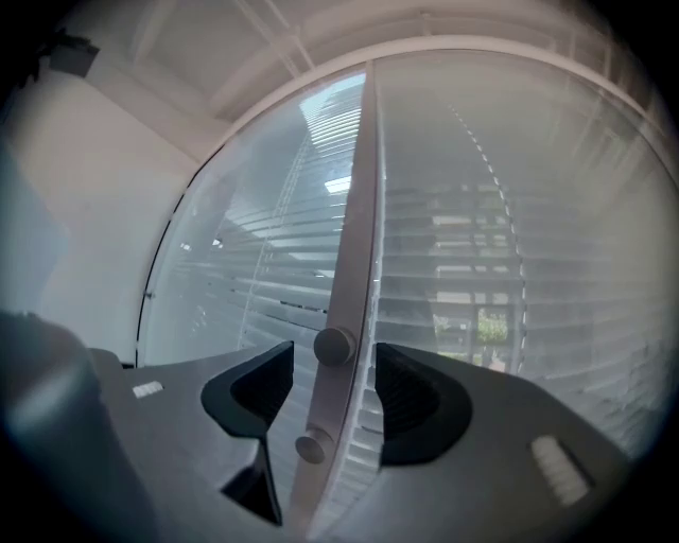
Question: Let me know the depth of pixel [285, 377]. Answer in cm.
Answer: About 7.9 centimetres from the camera.

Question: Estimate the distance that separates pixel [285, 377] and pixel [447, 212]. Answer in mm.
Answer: My estimate is 182 millimetres.

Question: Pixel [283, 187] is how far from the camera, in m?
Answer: About 0.274 metres from the camera.

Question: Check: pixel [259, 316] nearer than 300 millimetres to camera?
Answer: Yes.

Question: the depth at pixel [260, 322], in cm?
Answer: I'd say 20.0 centimetres.

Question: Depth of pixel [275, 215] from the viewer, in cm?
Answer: The depth is 25.5 centimetres.

